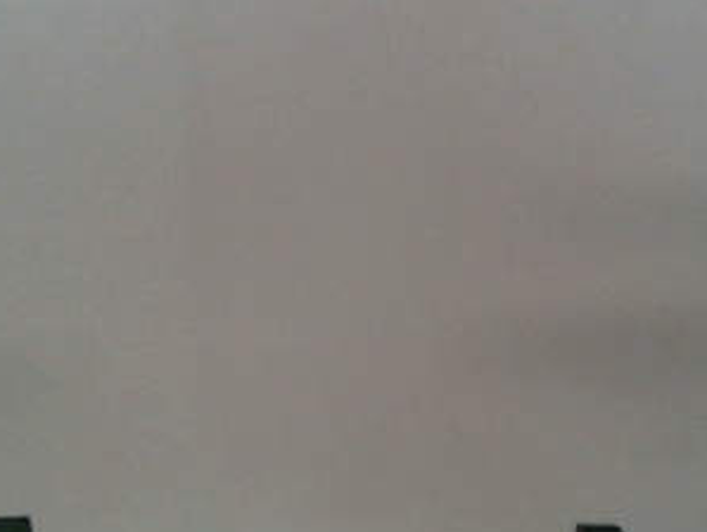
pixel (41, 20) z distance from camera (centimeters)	54.4
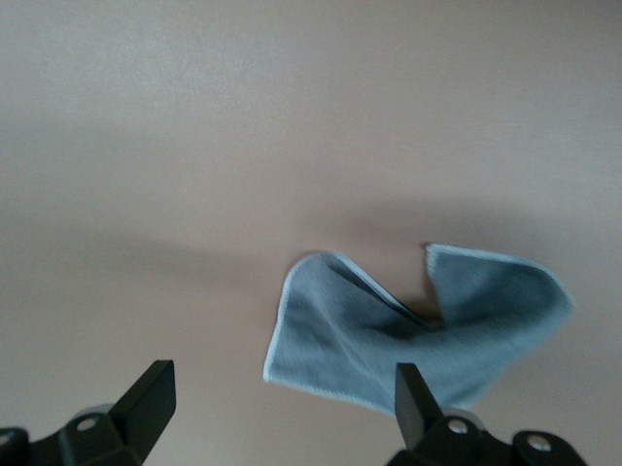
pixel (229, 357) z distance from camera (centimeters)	31.5
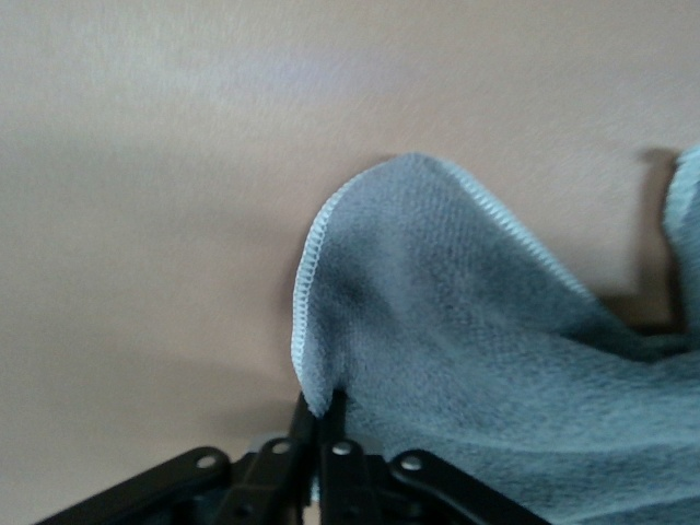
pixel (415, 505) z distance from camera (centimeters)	10.4
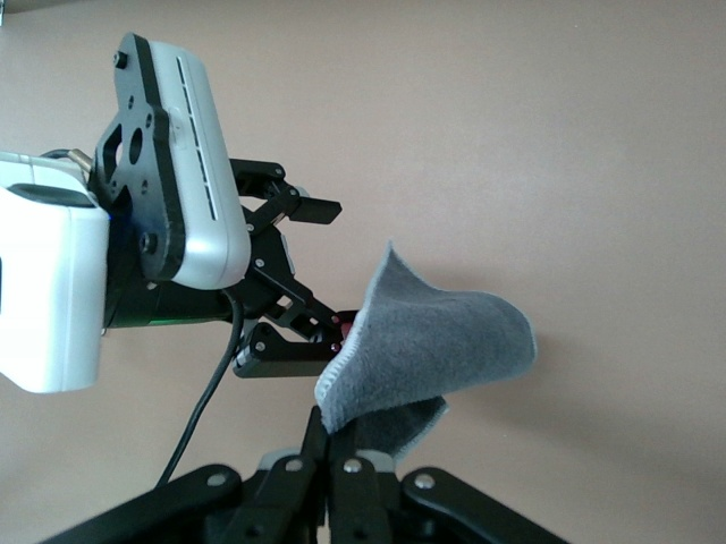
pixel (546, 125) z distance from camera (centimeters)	50.3
